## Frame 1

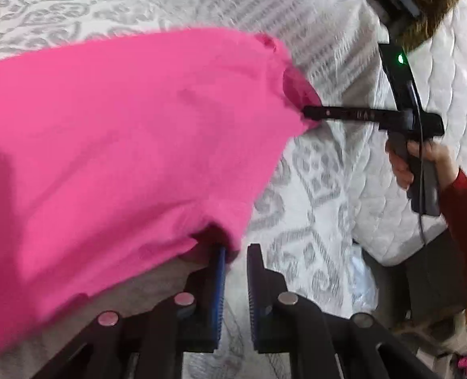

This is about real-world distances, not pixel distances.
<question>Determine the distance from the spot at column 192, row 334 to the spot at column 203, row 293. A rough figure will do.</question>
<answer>2 centimeters</answer>
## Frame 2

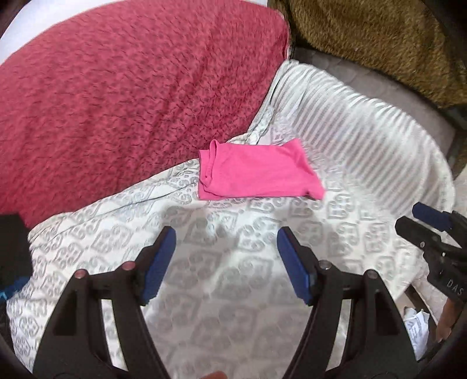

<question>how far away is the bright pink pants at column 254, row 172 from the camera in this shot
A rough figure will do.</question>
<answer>42 centimeters</answer>
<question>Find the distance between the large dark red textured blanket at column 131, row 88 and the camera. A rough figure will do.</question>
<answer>30 centimeters</answer>
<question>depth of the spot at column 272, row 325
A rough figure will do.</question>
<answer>20 centimeters</answer>
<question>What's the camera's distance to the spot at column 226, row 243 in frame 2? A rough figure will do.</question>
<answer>31 centimeters</answer>
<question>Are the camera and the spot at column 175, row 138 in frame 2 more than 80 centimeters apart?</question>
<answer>no</answer>
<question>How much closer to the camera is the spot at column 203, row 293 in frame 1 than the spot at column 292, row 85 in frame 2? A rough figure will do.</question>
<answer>36 centimeters</answer>
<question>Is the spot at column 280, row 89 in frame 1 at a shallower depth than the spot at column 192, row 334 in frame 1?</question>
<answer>no</answer>
